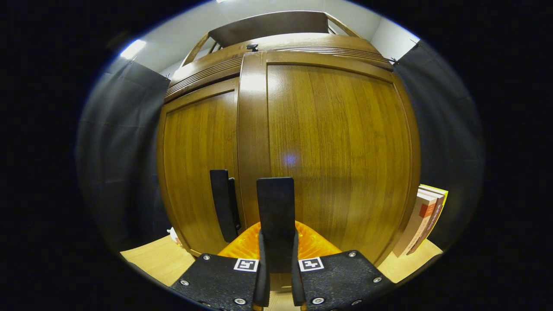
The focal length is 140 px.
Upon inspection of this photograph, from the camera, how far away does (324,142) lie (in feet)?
0.576

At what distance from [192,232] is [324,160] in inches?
14.01

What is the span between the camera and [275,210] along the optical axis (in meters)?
0.112

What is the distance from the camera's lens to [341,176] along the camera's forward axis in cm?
17.5

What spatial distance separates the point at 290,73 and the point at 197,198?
0.312 meters

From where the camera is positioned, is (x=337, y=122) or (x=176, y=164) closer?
(x=337, y=122)

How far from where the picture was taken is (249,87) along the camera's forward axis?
17.0cm

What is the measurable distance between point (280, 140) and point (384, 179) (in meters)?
0.183

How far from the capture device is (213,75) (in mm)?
229

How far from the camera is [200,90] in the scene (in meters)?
0.237

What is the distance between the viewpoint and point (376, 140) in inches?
6.83

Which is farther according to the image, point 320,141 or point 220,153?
point 220,153

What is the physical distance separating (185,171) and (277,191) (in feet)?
0.770

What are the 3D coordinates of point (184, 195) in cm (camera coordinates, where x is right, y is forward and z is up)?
(-20.8, 24.7, -9.4)

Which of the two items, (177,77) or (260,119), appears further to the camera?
(177,77)

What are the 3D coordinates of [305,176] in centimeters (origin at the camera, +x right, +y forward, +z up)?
(3.6, 17.5, -2.6)

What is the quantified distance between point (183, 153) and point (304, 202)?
258 millimetres

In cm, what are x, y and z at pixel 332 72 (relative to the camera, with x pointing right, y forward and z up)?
(8.7, 16.8, 15.7)

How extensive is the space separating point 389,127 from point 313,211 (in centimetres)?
19.9

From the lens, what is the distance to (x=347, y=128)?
175 millimetres

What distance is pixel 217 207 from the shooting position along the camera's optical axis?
18.4cm
